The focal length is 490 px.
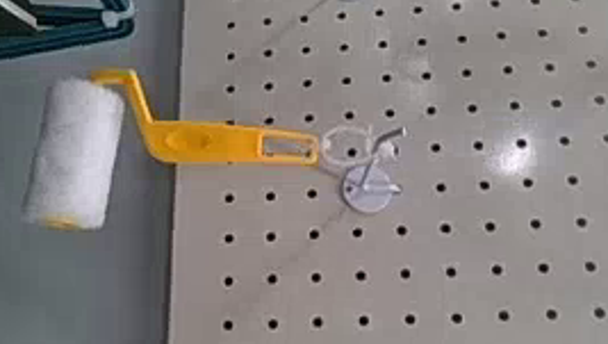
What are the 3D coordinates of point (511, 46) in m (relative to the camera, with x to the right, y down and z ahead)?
(0.150, -0.091, 0.377)

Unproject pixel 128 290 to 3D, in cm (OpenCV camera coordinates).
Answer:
(-12.8, 8.7, 34.8)

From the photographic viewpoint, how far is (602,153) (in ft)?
1.13

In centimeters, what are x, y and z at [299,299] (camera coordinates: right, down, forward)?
(-0.3, 8.3, 31.4)

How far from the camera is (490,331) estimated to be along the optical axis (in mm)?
303

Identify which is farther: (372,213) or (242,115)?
(242,115)

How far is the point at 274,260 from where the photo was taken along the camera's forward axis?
0.32m

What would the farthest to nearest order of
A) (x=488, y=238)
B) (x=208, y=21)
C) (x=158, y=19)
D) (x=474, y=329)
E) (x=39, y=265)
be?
1. (x=158, y=19)
2. (x=208, y=21)
3. (x=39, y=265)
4. (x=488, y=238)
5. (x=474, y=329)

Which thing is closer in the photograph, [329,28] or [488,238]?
[488,238]

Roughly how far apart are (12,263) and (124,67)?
184mm

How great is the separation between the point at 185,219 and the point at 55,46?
13.4cm

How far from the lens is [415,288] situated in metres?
0.31

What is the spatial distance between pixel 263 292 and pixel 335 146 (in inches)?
4.50

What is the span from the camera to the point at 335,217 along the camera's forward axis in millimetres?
334

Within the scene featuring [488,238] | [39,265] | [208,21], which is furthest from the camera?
[208,21]

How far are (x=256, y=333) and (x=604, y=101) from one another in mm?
288

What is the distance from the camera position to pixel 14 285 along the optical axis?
353mm

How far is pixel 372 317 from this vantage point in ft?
1.01

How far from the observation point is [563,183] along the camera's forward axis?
33.7cm

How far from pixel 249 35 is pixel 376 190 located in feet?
0.53

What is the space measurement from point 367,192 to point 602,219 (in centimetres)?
15.1

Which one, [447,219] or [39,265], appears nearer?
[447,219]

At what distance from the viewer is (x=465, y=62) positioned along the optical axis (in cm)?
37.4
